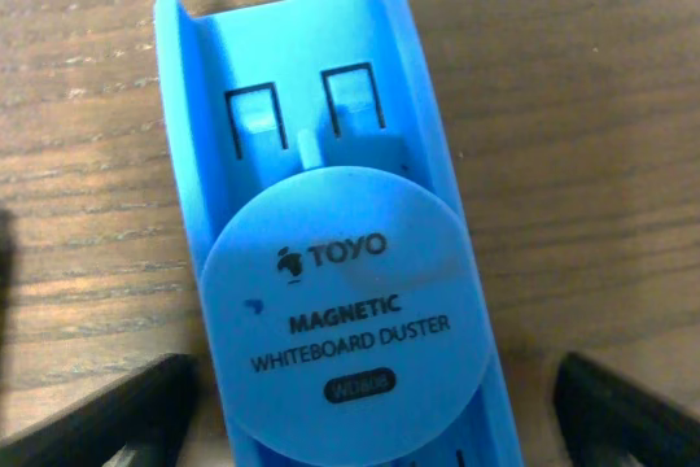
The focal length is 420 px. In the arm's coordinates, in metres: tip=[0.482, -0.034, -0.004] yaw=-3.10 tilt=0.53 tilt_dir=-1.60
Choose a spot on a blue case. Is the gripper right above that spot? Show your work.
Blue case: pixel (361, 375)
Going straight down, the gripper lands at: (368, 386)
Error right in the picture ≈ -0.002 m
Error up in the picture ≈ 0.008 m
Picture right, in the arm's axes = (cos(yaw), sin(yaw)) = (cos(-3.10), sin(-3.10)) = (-0.999, -0.042)
Picture up, in the arm's axes = (-sin(yaw), cos(yaw)) = (0.042, -0.999)
Move = error right × picture right + error up × picture up = -0.002 × (-0.999, -0.042) + 0.008 × (0.042, -0.999) = (0.002, -0.008) m
Goal = tip + move = (0.482, -0.034) + (0.002, -0.008) = (0.484, -0.042) m
Distance to move = √(0.002² + (-0.008)²) = 0.008 m
Lined up (within 0.02 m)? 0.008 < 0.02, so yes
